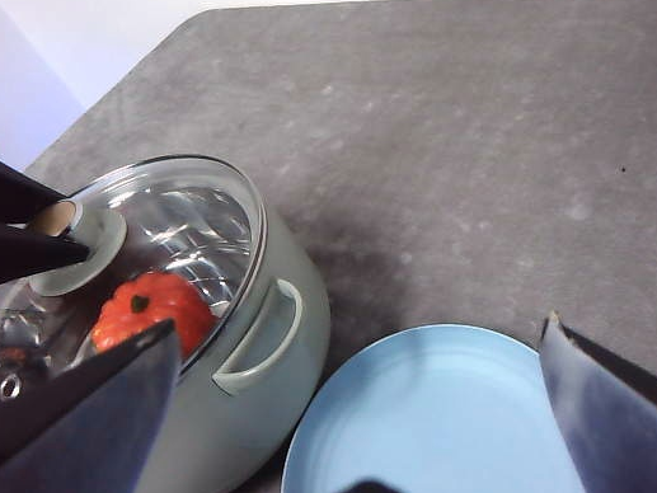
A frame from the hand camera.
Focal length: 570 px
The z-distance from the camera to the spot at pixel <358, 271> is 50.2 cm.
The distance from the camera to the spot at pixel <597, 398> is 10.4 cm.
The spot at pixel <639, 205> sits 43.4 cm from the camera.
